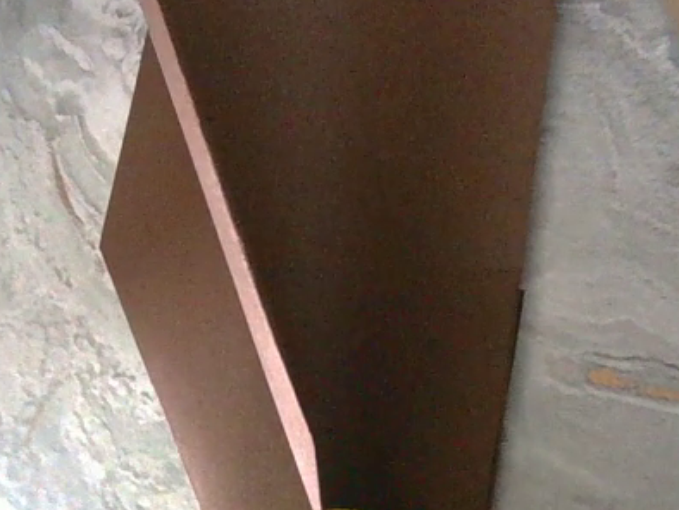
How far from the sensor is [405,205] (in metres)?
0.102

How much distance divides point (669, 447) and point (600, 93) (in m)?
0.046

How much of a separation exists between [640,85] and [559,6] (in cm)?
1.8

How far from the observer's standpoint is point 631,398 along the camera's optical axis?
80 millimetres

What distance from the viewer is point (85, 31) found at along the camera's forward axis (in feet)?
0.550

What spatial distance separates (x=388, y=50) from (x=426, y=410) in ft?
0.183

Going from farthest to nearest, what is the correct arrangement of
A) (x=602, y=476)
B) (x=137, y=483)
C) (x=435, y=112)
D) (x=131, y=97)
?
(x=131, y=97) → (x=137, y=483) → (x=435, y=112) → (x=602, y=476)

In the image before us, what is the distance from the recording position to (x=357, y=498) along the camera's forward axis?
95mm

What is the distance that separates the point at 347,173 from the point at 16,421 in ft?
0.329

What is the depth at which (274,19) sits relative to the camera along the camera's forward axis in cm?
11.9

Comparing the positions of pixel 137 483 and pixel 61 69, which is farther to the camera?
pixel 61 69

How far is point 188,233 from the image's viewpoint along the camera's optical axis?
0.131 metres

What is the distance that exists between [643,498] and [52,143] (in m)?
0.149

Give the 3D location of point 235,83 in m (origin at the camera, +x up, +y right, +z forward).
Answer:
(0.030, -0.019, 0.121)

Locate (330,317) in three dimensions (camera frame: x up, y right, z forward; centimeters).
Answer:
(-1.0, -0.2, 10.3)

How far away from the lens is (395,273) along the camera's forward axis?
0.100 m

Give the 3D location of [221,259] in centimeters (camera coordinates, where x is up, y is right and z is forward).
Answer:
(-0.1, -2.2, 12.5)

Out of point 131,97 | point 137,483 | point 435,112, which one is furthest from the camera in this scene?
point 131,97

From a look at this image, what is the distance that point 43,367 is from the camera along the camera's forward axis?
0.148 metres

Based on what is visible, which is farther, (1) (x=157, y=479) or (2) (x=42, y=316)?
(2) (x=42, y=316)

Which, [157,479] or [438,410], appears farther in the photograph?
[157,479]

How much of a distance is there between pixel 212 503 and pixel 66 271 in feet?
0.223

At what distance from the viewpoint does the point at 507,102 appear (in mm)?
97
